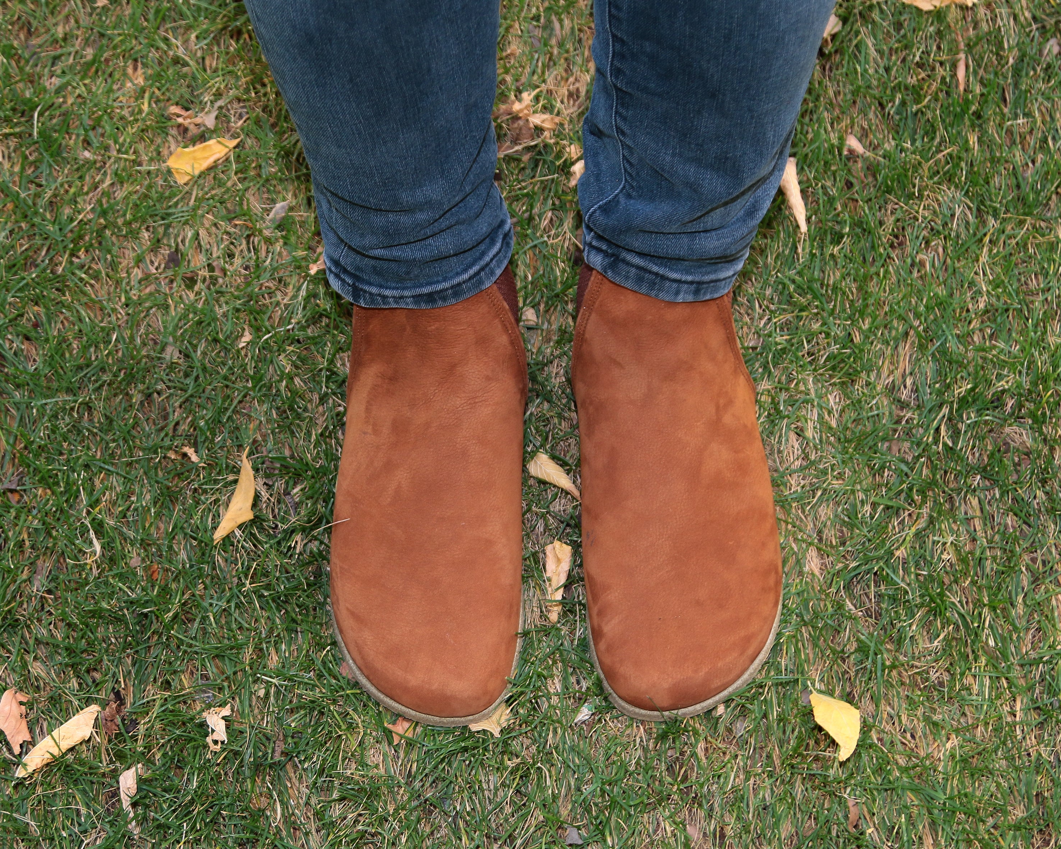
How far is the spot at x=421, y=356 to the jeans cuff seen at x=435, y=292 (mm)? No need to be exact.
41
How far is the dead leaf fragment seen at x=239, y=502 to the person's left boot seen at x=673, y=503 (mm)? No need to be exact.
253
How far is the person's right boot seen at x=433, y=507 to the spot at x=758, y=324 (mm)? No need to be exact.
241
